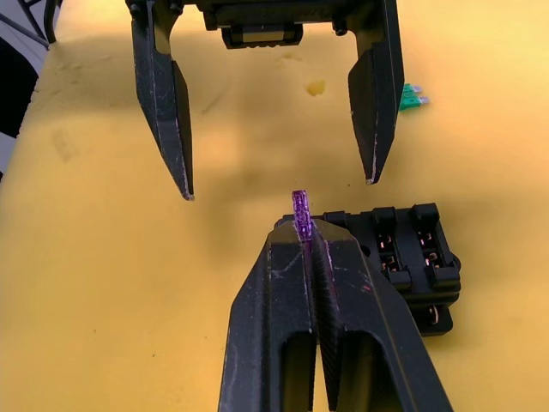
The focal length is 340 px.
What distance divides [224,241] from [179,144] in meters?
0.05

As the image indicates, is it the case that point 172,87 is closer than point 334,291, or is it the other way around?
point 334,291

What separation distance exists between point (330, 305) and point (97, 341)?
0.382 feet

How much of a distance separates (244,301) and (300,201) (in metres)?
0.06

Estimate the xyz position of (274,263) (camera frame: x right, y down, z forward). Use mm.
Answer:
(0, 13, 73)

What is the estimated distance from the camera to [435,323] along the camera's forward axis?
0.390 ft

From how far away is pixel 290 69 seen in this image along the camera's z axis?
21.0cm

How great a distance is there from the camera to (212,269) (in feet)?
0.48

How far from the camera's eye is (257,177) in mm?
171

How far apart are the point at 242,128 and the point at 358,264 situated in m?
0.14

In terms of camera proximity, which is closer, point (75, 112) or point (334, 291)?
point (334, 291)

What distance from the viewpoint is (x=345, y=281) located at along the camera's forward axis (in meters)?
0.07

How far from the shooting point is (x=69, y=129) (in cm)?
21.1

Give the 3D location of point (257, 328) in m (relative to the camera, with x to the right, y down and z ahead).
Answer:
(-0.003, 0.023, 0.062)

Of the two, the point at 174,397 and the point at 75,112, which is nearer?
the point at 174,397

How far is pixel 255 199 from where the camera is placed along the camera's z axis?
16.4cm

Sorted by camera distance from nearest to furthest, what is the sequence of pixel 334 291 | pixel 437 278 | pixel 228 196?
pixel 334 291 → pixel 437 278 → pixel 228 196

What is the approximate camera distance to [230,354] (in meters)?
0.06

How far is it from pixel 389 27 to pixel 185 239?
12.5cm

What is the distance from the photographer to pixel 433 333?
12.1 cm

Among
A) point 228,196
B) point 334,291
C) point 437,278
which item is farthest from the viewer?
point 228,196

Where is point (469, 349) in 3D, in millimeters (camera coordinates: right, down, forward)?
(72, 54, 122)
